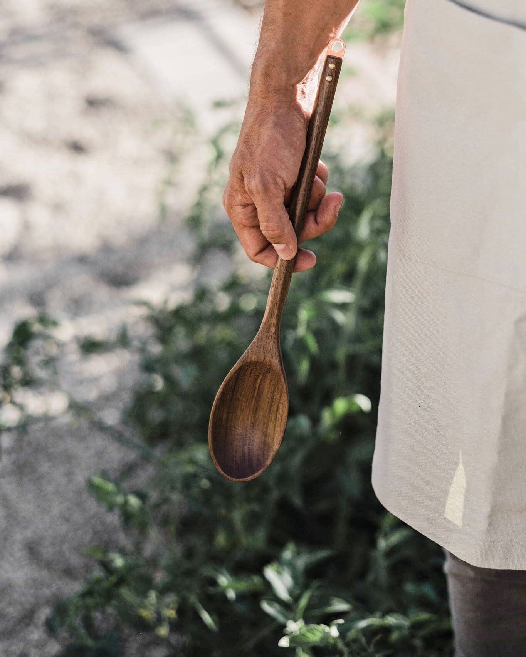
Along its longest axis, the wooden spoon at column 261, row 361 measures 34.0 cm.
The camera is separated from the wooden spoon at column 261, row 361 by 84.0 cm.
